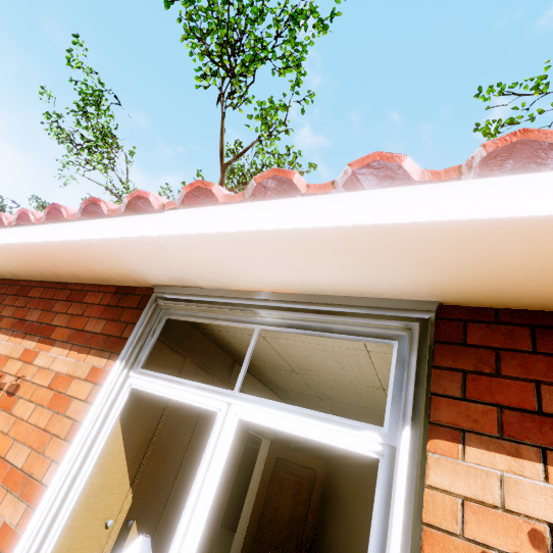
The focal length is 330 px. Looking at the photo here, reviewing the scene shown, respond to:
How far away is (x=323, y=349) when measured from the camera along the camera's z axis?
9.80ft

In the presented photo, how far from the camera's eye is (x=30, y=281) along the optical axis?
11.6 ft

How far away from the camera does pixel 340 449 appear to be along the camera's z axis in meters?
5.75

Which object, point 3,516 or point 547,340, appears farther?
point 3,516

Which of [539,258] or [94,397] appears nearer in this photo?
[539,258]

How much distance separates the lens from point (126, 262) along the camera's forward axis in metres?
2.38

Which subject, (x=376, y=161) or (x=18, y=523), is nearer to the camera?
(x=376, y=161)

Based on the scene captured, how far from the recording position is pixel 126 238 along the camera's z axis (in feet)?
6.72

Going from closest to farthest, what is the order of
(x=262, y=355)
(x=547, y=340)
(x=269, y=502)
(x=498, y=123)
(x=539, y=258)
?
(x=539, y=258), (x=547, y=340), (x=262, y=355), (x=269, y=502), (x=498, y=123)

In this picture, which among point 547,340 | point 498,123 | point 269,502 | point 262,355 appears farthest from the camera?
point 498,123

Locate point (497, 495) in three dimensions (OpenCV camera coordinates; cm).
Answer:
(80, 80, 121)

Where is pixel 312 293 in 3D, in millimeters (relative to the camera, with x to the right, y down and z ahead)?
(213, 102, 1962)

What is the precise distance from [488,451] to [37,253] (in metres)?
3.37

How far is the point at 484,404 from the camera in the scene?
138 cm

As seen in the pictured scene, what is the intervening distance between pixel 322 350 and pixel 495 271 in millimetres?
1845

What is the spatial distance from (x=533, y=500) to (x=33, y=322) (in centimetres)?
376

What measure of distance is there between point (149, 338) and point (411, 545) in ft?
6.37

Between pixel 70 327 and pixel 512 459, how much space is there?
10.1ft

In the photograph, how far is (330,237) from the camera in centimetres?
148

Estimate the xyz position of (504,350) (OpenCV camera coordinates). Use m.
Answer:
(1.00, 0.33, 1.47)

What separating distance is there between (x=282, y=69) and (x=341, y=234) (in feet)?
34.5

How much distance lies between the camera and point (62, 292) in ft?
10.3

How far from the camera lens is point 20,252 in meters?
2.86
